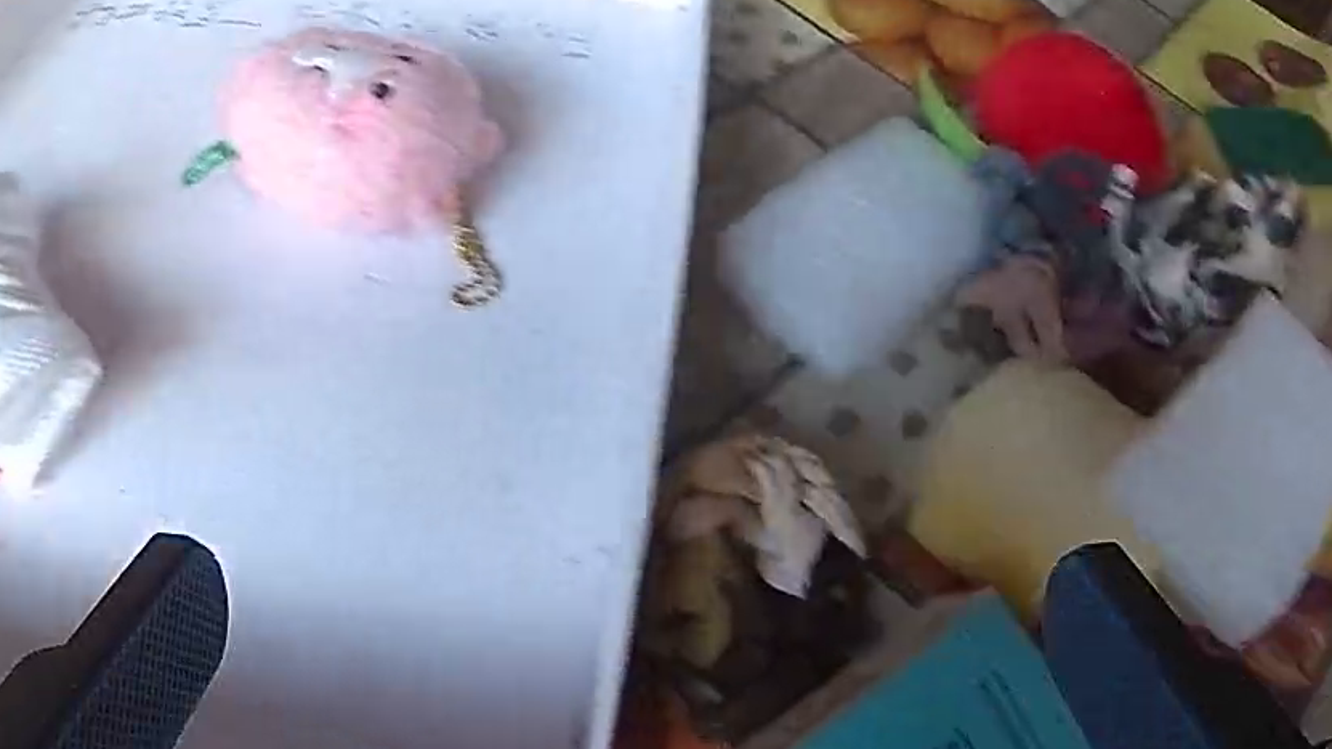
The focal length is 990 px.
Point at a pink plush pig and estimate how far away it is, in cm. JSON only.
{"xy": [356, 132], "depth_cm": 24.2}
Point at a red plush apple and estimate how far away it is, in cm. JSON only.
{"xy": [1069, 100], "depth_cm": 25.4}
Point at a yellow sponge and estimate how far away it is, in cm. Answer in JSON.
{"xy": [1031, 486], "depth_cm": 20.8}
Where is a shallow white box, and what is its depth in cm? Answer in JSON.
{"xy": [484, 518], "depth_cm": 21.8}
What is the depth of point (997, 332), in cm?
26.2
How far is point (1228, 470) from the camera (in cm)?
18.0
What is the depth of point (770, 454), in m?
0.208
